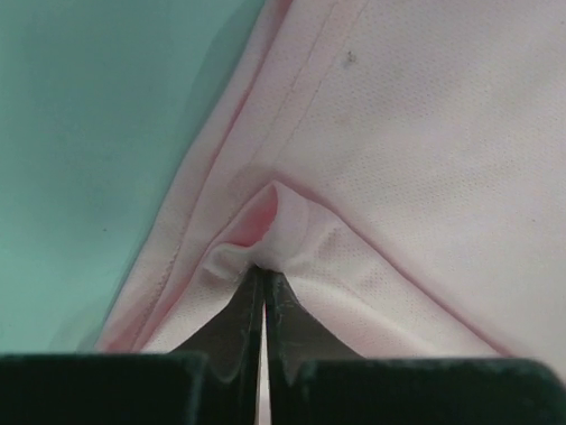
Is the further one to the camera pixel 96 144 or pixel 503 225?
pixel 503 225

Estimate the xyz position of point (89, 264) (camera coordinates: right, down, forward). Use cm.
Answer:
(-6.4, 1.7, 14.1)

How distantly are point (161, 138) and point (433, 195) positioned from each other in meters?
0.08

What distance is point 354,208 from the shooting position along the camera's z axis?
13.8cm

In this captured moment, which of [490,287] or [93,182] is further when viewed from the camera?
[490,287]

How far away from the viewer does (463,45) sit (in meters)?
0.11

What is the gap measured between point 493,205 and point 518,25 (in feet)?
0.18

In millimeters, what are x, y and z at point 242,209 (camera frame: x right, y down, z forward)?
(-12, -1, 132)

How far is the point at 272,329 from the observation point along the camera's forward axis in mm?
92

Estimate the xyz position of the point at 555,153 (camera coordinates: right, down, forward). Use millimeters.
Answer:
(83, -18, 135)

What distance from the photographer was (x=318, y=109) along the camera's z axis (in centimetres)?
11.8

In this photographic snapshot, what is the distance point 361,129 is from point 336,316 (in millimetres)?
72

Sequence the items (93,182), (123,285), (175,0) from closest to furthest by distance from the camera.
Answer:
1. (175,0)
2. (93,182)
3. (123,285)

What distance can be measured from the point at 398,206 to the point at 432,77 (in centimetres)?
4.1

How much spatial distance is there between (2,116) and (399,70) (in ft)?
0.34

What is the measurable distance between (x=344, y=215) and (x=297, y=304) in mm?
41

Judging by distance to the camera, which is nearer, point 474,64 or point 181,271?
point 474,64

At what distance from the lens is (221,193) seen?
12.9 cm

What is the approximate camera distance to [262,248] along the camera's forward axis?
0.14 metres

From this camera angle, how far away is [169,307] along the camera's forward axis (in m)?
0.15

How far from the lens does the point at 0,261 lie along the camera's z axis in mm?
136

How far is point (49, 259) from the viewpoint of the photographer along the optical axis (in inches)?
5.43

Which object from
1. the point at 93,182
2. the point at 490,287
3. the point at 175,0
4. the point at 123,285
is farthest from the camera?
the point at 490,287
